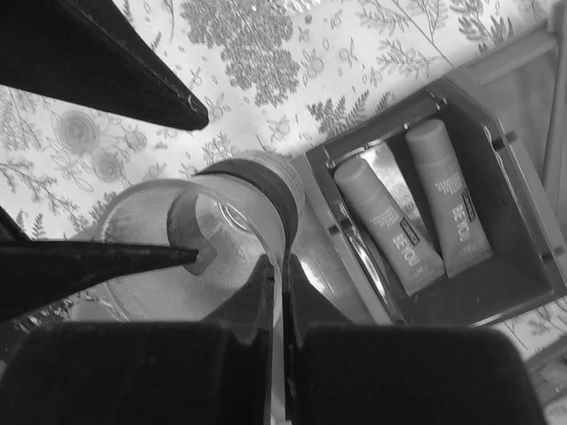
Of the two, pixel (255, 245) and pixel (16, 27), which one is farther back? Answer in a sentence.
That's pixel (255, 245).
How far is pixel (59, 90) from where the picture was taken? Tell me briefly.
4.3 in.
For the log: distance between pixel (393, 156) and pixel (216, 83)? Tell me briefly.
Best guess: 6.6 in.
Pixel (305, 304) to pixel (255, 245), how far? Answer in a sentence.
My estimate is 3.9 in.
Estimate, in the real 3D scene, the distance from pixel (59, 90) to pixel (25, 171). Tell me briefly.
Best guess: 11.3 in.
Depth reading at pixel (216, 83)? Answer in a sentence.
It's about 12.0 in away.
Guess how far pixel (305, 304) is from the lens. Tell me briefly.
Roughly 3.6 in from the viewpoint.
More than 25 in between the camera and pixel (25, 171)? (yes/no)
No
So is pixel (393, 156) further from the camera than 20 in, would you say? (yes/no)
No
